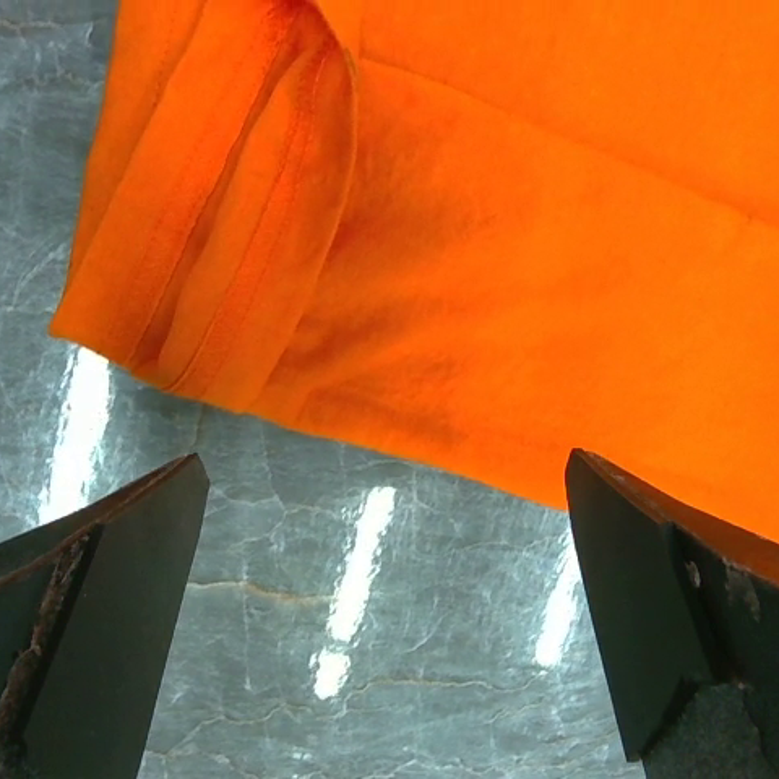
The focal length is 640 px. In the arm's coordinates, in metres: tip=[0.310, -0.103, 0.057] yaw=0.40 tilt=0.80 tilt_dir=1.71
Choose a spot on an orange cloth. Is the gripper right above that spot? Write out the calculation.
Orange cloth: pixel (476, 239)
Going straight down, the gripper lands at: (348, 439)
Offset right in the image ≈ 0.038 m
Offset up in the image ≈ 0.060 m
Image right, in the arm's axes = (cos(yaw), sin(yaw)) = (cos(0.40), sin(0.40)) = (0.921, 0.389)
Image up, in the arm's axes = (-sin(yaw), cos(yaw)) = (-0.389, 0.921)
Move = offset right * image right + offset up * image up = 0.038 * (0.921, 0.389) + 0.060 * (-0.389, 0.921) = (0.012, 0.070) m
Goal = tip + move = (0.310, -0.103) + (0.012, 0.070) = (0.322, -0.033) m
Distance to move = sqrt(0.012^2 + 0.070^2) = 0.071 m
Lined up (within 0.02 m)? 0.071 >= 0.02, so no
